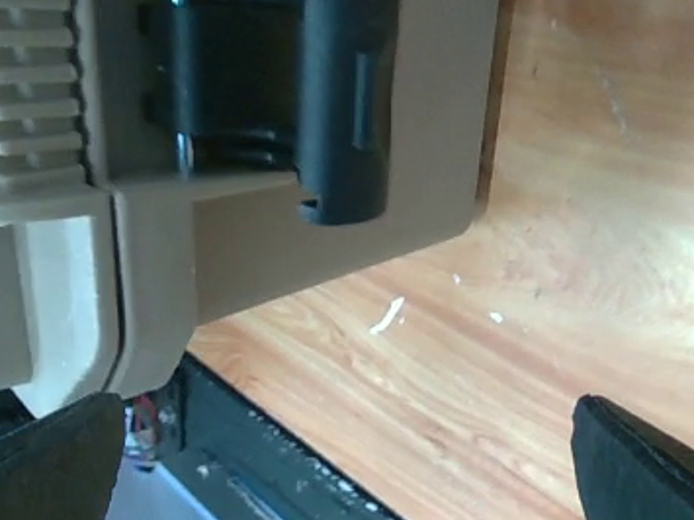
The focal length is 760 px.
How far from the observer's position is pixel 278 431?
0.486 metres

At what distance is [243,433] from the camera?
0.517 m

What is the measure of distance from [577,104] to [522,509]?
7.00 inches

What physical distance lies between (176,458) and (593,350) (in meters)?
0.411

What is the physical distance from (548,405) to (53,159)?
21.8cm

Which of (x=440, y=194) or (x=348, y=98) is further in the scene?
(x=440, y=194)

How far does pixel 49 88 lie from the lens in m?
0.173

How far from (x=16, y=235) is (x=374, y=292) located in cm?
21.8

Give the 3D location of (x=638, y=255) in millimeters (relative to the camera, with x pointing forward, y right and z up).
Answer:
(268, 104, 2)

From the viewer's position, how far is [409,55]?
0.254 m

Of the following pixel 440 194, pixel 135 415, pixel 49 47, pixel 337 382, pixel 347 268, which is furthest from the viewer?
pixel 135 415

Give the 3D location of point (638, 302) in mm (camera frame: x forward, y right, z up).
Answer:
(271, 106, -15)

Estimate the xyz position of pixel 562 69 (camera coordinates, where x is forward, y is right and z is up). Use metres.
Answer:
(0.279, 0.079, 0.069)

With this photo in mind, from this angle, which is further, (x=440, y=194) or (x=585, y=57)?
(x=440, y=194)

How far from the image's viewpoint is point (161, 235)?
0.621ft

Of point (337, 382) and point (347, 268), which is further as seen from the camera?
point (337, 382)

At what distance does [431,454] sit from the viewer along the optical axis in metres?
0.374

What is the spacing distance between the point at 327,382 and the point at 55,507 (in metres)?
0.314

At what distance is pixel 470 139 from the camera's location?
0.296 meters

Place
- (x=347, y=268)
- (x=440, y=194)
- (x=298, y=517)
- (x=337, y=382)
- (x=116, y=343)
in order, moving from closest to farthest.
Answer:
(x=116, y=343), (x=347, y=268), (x=440, y=194), (x=337, y=382), (x=298, y=517)

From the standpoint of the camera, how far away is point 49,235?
184 millimetres

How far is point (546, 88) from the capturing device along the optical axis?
0.936 ft
